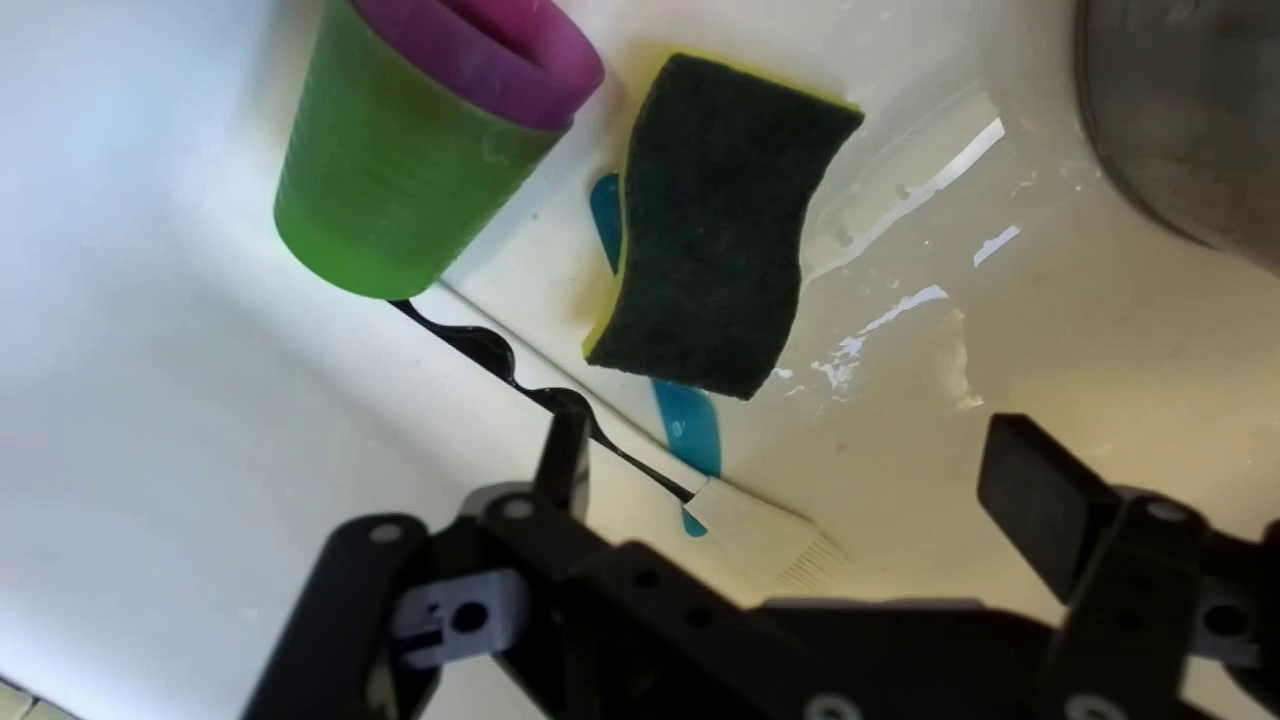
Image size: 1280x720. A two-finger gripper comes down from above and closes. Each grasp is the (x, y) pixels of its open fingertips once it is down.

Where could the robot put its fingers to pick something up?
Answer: [[593, 208], [824, 259]]

